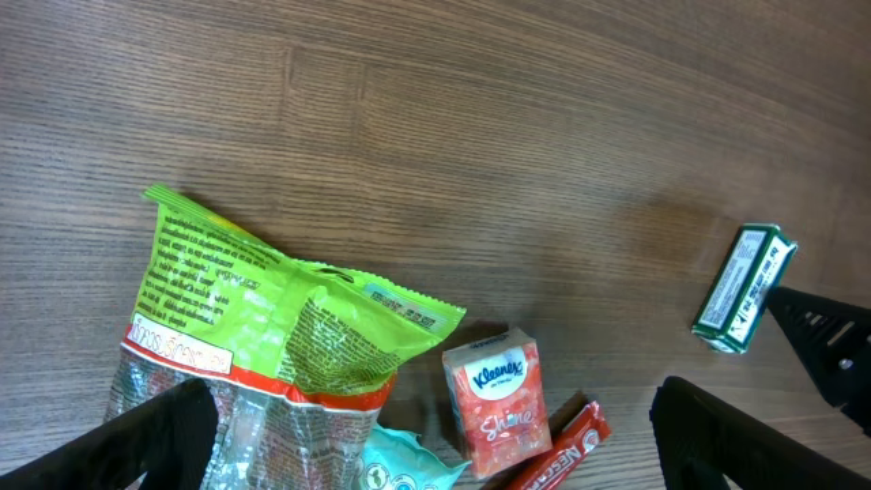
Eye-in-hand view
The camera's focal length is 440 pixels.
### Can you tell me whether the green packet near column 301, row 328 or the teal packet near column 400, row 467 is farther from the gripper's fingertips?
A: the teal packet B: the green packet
A

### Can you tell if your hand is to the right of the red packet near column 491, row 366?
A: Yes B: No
B

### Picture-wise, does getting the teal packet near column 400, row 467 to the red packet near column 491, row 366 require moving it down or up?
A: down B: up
B

